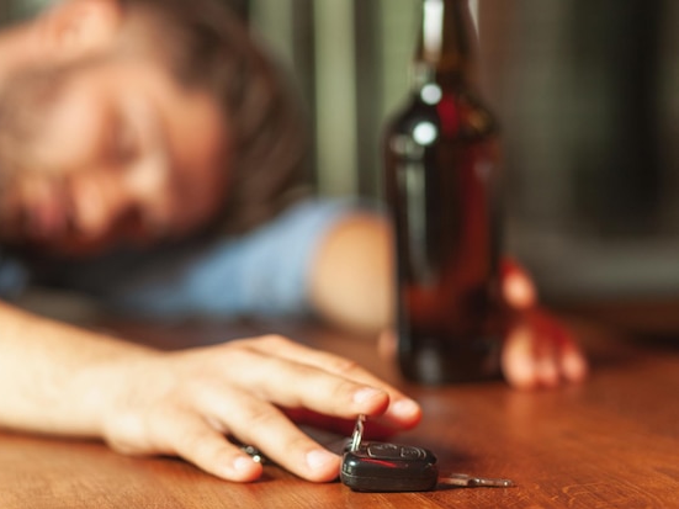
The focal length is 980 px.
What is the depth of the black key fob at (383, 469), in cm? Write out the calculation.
Endpoints: (340, 469), (438, 469)
Real size ≈ 5.5 cm
Size in the image = 438 - 340 = 98 px
Depth = focal length * real size / size in the image = 980 * 5.5 / 98 = 55.0 cm
